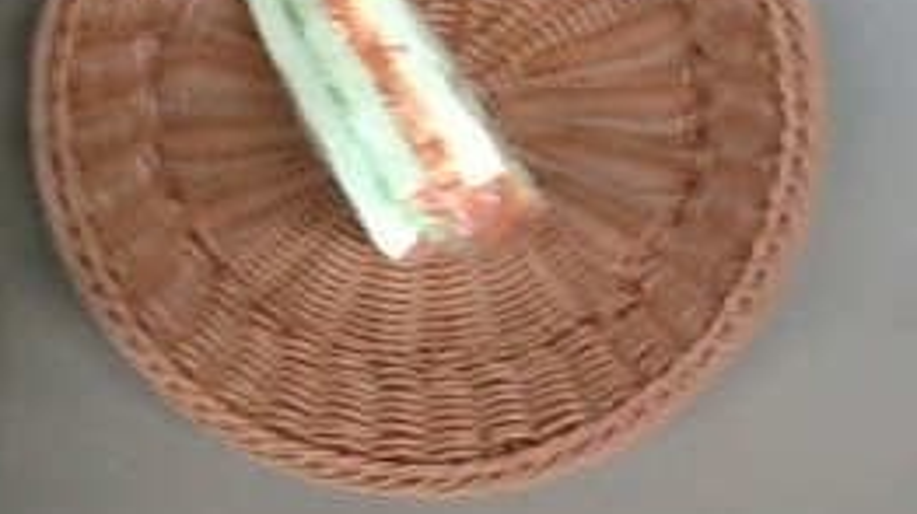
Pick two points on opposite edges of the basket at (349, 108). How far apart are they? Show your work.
Physical size ≈ 29.2 cm
Edges: (33, 108), (820, 108)
Apparent size = 820 - 33 = 787 px
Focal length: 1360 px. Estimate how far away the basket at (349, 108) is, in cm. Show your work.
Distance = focal length · physical size / apparent size = 1360 · 29.2 / 787 = 50.5 cm
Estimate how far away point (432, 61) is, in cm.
45.7
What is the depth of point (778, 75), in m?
0.499
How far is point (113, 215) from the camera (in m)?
0.530
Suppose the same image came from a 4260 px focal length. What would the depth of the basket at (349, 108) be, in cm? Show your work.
Distance = focal length · physical size / apparent size = 4260 · 29.2 / 787 = 158.1 cm
